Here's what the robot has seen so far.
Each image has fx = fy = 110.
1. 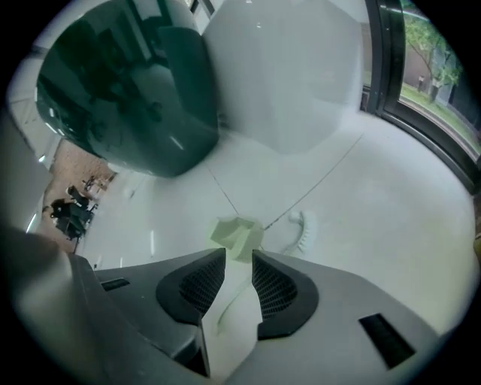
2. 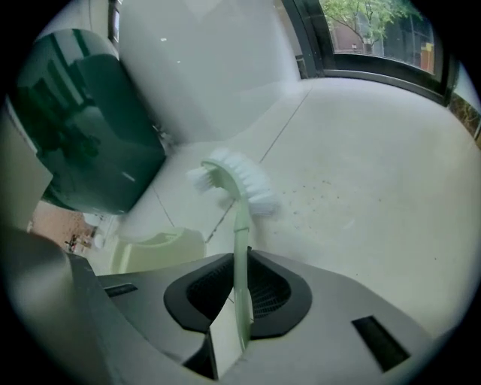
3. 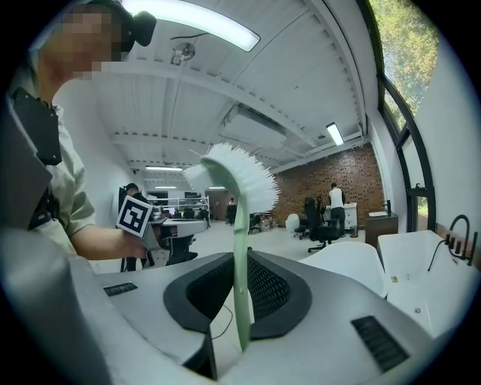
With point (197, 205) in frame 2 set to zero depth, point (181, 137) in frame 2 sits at two hundred seventy-seven millimetres.
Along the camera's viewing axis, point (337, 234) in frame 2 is one hundred eleven millimetres out.
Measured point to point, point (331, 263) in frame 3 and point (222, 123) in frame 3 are three thousand three hundred fifty-nine millimetres apart.
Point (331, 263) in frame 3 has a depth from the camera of eight hundred four millimetres.
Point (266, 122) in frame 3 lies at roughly two thousand four hundred forty-four millimetres from the camera.
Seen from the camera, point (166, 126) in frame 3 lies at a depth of two thousand five hundred twenty-five millimetres.
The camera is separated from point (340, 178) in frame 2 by one hundred forty-two millimetres.
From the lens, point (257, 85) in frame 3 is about one thousand six hundred seventy-eight millimetres away.
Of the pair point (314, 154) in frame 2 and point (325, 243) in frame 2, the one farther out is point (314, 154) in frame 2.
